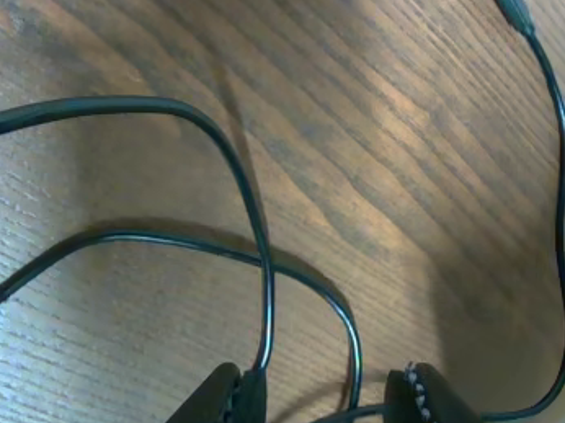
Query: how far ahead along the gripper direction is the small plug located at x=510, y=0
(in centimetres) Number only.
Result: 20.4
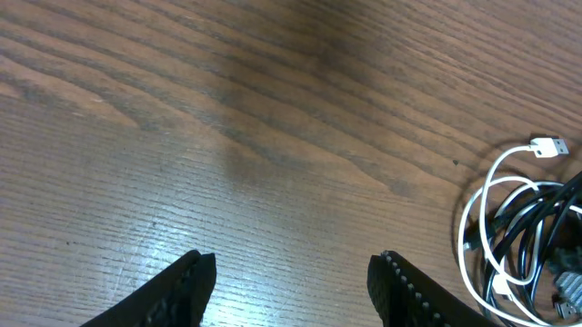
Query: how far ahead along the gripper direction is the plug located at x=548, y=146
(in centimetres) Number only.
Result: 12.7
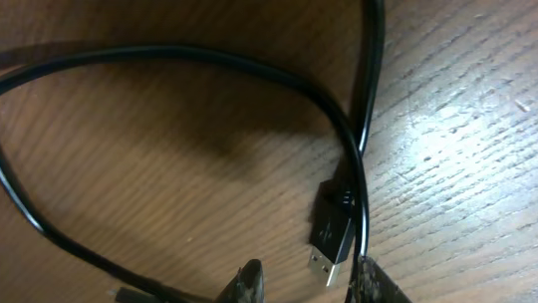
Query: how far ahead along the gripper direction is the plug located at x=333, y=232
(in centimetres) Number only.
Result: 2.2
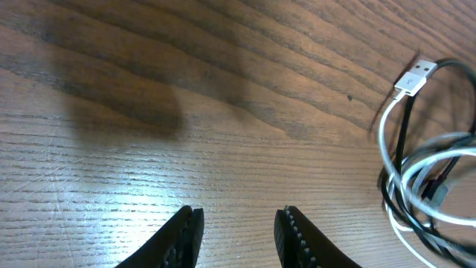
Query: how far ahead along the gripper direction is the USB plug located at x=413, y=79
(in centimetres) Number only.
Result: 10.2
